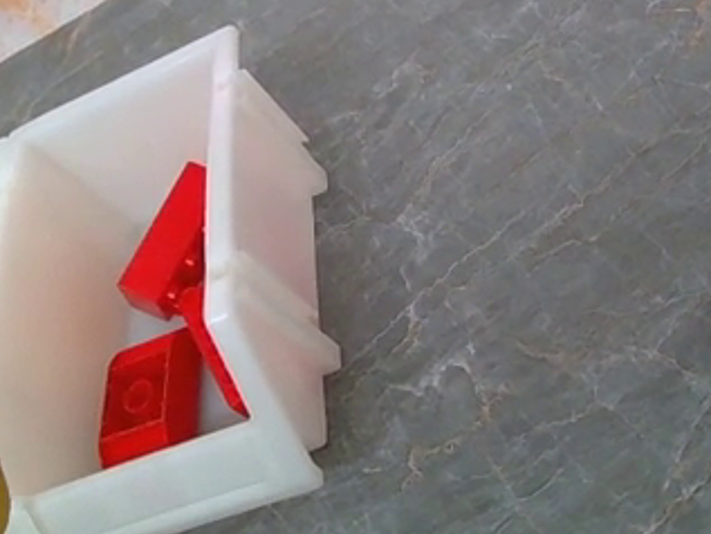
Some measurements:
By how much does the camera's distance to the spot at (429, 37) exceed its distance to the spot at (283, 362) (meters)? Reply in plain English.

Roughly 0.108 metres farther from the camera.

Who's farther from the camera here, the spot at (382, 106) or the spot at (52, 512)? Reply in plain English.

The spot at (382, 106) sits farther back.

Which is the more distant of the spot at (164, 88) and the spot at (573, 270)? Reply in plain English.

The more distant is the spot at (164, 88).

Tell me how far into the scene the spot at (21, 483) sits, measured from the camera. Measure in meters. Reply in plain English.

Depth: 0.336 metres.

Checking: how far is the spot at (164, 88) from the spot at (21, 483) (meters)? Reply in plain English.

I get 0.161 metres.

